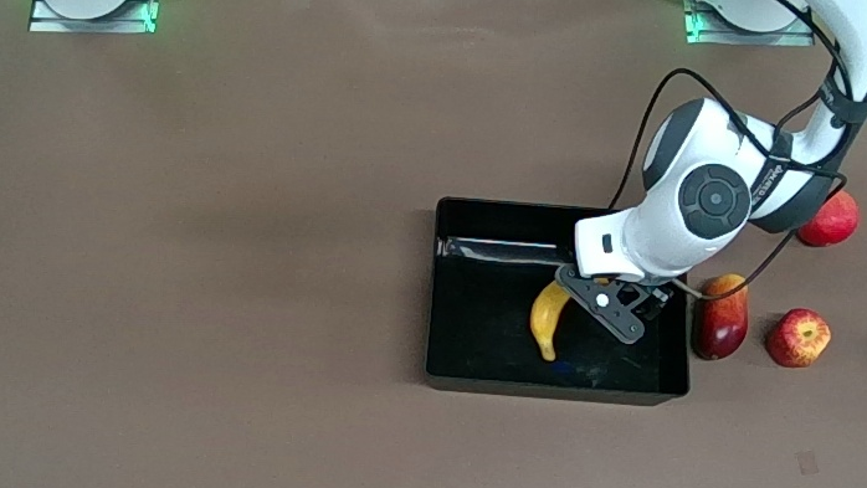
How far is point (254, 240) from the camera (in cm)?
114.8
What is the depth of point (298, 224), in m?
1.16
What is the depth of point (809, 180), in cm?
79.8
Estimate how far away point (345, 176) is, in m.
1.18
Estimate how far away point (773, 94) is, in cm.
122.1
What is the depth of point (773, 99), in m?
1.22
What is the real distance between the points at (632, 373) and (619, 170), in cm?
30.3
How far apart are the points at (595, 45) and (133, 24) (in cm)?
72.1
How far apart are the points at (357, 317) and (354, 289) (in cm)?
4.0
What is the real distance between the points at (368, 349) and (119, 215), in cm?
40.9
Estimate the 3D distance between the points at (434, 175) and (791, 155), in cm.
51.8
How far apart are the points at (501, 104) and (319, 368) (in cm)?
48.0
